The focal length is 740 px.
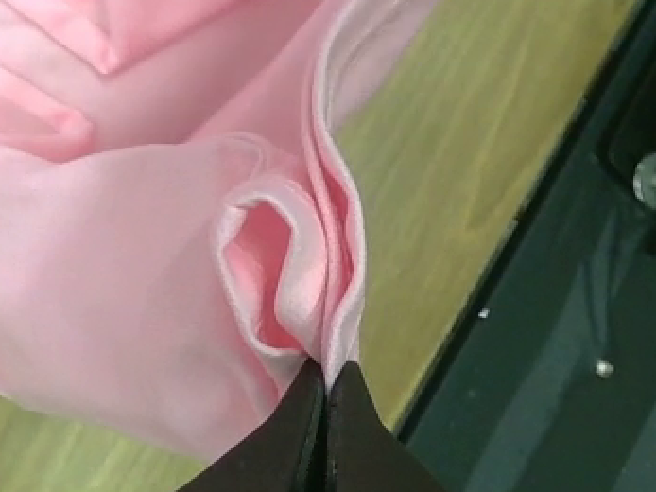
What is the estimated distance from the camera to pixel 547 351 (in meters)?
0.35

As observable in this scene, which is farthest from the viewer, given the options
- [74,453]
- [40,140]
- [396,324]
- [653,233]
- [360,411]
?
[653,233]

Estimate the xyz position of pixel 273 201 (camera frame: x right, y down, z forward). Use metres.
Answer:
(-0.009, -0.008, 0.131)

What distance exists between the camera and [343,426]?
10.4 cm

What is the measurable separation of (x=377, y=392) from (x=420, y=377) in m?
0.02

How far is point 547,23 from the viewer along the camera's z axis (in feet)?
1.12

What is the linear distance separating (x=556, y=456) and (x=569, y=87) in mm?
179

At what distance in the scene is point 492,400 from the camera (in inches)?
13.42

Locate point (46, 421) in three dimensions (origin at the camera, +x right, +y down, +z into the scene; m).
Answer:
(-0.099, 0.062, 0.261)

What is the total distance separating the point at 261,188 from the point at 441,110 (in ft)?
0.67

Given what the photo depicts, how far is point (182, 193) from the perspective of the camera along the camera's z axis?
0.528ft

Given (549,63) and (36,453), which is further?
(549,63)

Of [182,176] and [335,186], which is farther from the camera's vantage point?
[182,176]

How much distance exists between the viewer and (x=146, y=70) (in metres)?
0.26

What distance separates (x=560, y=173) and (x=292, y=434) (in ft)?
0.92

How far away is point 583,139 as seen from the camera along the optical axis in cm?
35.4

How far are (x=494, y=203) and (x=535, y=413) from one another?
0.10 meters

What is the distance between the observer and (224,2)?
26.7 centimetres

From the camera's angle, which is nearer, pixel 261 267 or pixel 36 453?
pixel 261 267

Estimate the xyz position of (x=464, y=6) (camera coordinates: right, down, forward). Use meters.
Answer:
(0.059, -0.103, 0.322)

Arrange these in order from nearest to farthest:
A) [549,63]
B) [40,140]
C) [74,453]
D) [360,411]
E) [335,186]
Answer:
[360,411] < [335,186] < [40,140] < [74,453] < [549,63]

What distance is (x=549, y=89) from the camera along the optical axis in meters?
0.34

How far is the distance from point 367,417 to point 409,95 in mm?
225
